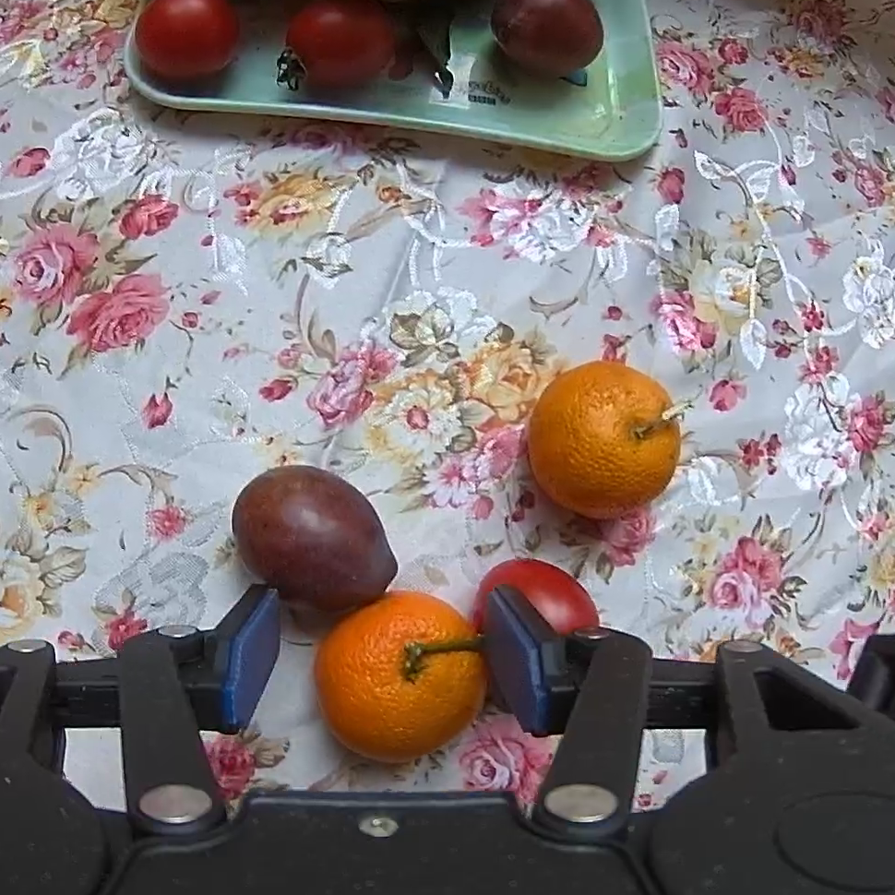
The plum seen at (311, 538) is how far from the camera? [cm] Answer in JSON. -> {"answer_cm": 15.9}
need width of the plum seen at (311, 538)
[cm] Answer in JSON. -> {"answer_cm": 3.5}
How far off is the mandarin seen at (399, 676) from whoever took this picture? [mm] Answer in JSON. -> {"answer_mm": 153}
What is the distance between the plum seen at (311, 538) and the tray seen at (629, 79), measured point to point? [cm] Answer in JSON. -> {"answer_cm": 19.6}
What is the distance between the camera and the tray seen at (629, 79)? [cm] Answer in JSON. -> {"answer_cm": 21.6}
